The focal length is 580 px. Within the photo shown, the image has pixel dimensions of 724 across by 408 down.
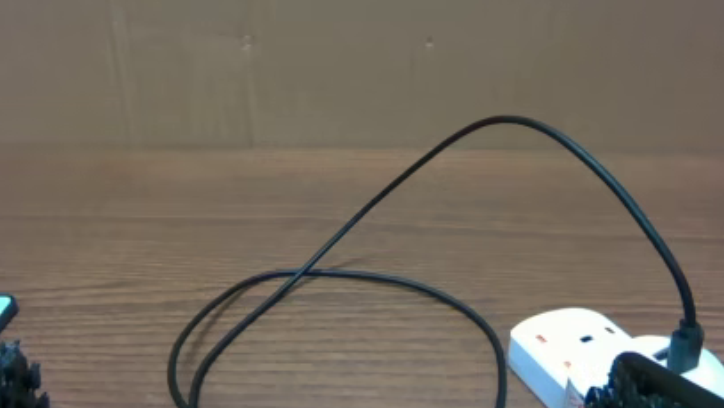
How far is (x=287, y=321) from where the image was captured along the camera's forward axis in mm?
389

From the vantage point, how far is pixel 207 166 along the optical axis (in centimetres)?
60.5

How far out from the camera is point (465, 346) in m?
0.37

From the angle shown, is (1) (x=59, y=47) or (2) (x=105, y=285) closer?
(2) (x=105, y=285)

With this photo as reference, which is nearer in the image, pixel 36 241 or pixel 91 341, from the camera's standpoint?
pixel 91 341

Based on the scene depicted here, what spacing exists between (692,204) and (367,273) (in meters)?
0.30

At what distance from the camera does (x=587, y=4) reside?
1.811 feet

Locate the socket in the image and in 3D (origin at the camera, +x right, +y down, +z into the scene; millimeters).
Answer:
(573,355), at (113, 81, 323)

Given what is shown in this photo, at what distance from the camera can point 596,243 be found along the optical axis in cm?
46.3

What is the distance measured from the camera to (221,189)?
554 millimetres

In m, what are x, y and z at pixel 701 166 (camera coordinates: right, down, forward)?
(0.330, -0.037, 0.579)

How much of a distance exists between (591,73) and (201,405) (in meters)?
0.47

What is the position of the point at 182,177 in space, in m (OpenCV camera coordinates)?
(-0.185, -0.028, 0.584)

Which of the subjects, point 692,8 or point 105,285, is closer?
point 105,285

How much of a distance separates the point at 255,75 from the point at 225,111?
56mm

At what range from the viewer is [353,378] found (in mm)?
345

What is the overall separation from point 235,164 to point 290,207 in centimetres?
11.8

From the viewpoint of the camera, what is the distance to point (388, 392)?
335 millimetres
